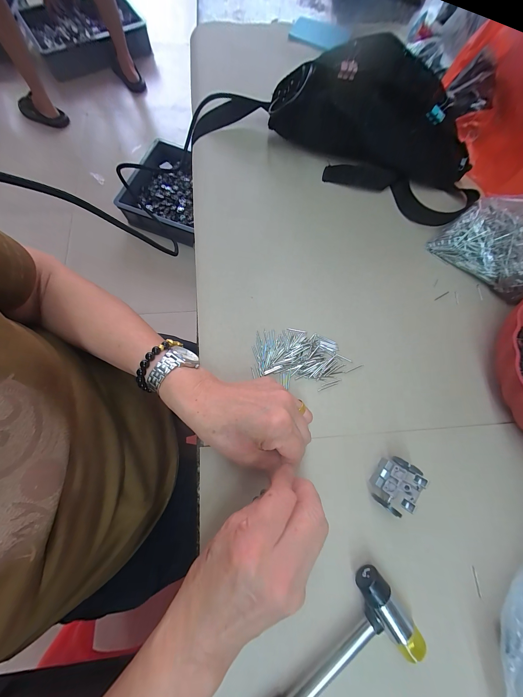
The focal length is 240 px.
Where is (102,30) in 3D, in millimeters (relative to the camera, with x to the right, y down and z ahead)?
(-760, -1516, 1156)

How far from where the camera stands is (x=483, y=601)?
22.6 cm

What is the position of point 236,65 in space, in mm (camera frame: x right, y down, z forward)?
(-52, -587, 503)

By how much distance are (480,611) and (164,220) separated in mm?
1274

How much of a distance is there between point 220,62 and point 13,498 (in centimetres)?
78.4

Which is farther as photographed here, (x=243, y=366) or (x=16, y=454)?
(x=243, y=366)

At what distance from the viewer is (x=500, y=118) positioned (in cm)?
35.0

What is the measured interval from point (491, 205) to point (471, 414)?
0.256 metres

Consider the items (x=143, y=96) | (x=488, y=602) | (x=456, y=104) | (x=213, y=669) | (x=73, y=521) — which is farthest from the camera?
(x=143, y=96)

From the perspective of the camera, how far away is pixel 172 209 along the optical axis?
3.472 feet

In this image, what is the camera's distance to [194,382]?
0.727ft

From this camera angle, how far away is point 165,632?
6.37 inches

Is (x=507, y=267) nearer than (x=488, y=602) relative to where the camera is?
No

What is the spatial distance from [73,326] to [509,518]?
0.489 meters

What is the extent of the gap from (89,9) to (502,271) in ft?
6.390

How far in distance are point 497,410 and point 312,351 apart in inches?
8.55

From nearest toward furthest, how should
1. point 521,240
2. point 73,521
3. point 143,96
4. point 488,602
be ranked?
1. point 73,521
2. point 488,602
3. point 521,240
4. point 143,96

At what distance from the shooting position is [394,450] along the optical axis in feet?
0.847

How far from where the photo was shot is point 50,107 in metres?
1.131

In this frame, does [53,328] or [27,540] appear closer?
[27,540]

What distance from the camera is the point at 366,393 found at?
0.897 ft

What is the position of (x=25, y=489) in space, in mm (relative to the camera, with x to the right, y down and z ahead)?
(-158, 95, 163)

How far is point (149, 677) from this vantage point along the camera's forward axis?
15.3 centimetres
